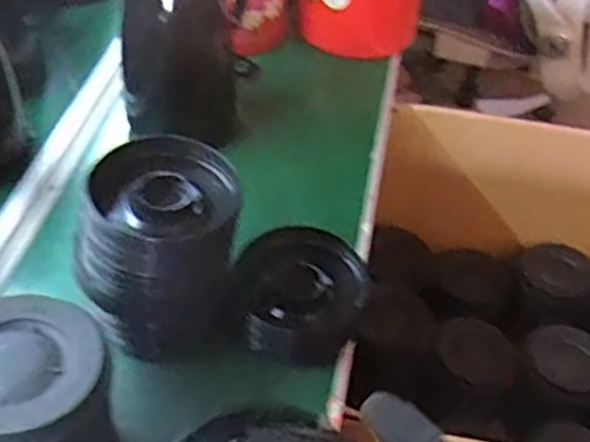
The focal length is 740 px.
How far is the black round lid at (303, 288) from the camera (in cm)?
67.6
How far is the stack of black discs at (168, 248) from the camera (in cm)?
63.9
